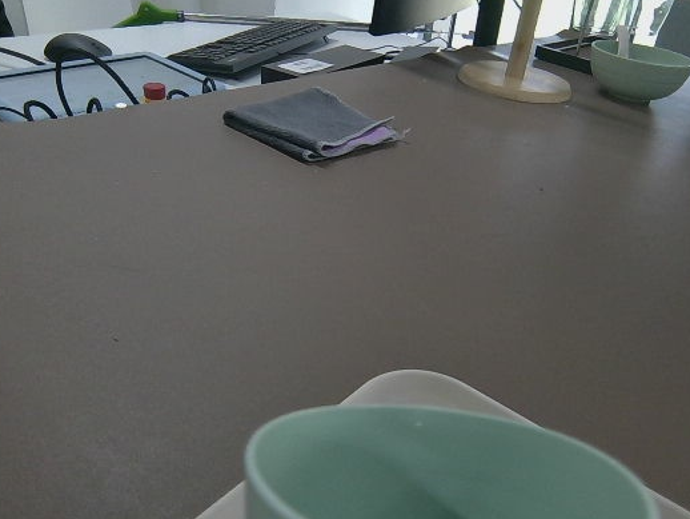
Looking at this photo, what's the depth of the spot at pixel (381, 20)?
Its depth is about 33.4 in.

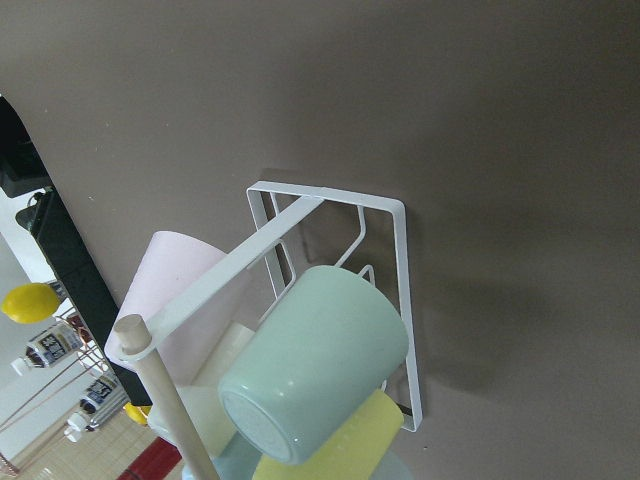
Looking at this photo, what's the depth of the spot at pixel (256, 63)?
Its depth is about 12.6 in.

